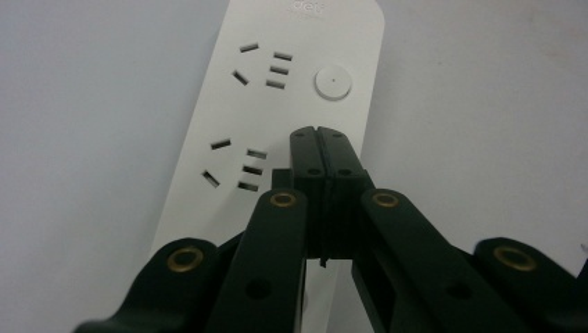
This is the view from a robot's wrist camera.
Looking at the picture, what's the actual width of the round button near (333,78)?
1.5 cm.
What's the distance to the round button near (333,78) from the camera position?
12.2 cm.
